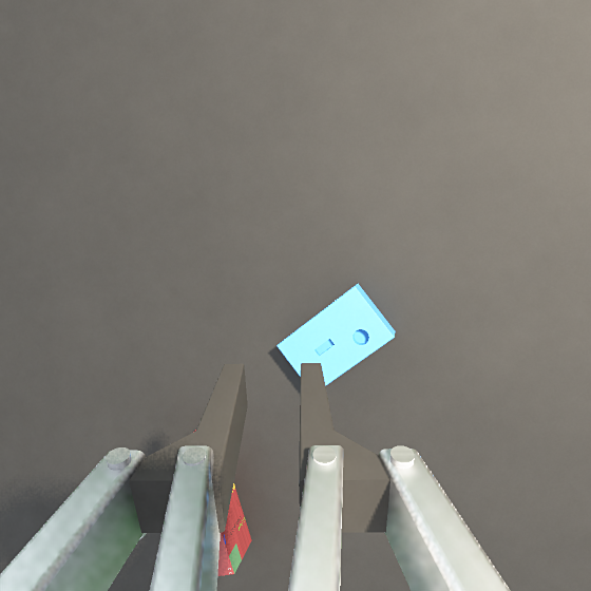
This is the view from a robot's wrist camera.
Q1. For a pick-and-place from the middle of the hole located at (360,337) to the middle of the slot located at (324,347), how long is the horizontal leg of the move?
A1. approximately 2cm

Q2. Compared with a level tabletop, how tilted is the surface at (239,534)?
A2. approximately 90°

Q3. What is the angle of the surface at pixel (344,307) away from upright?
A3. approximately 90°

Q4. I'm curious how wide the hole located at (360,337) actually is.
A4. approximately 1cm

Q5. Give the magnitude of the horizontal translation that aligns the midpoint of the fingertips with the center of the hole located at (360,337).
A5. approximately 2cm

